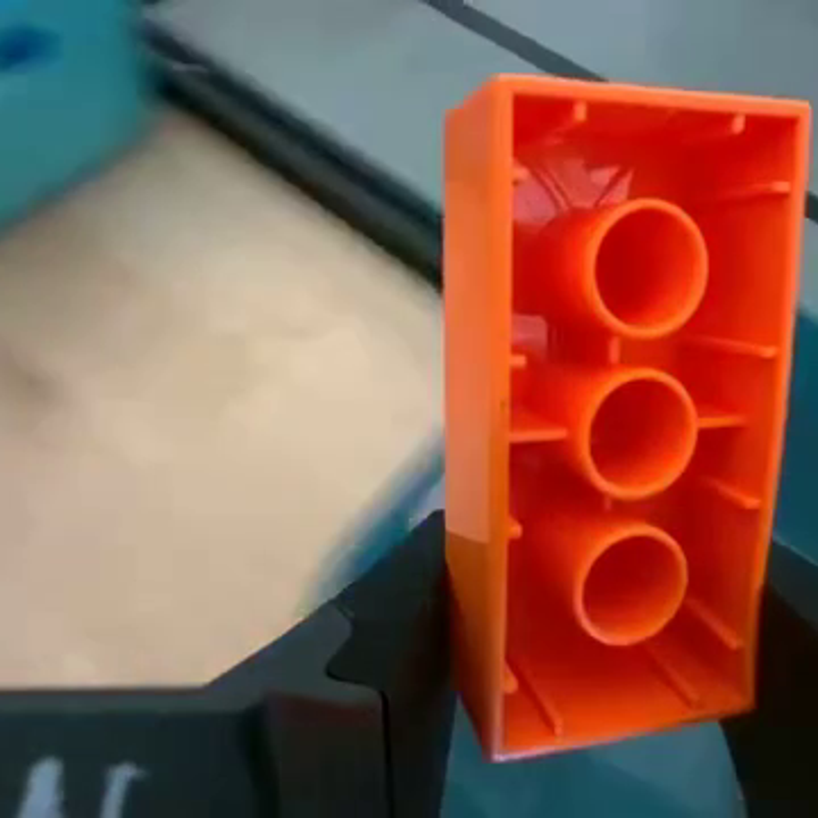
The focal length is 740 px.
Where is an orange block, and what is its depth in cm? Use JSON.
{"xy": [594, 351], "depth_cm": 7.5}
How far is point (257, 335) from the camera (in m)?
0.244
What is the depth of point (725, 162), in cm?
7.8
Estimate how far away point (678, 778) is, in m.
0.181
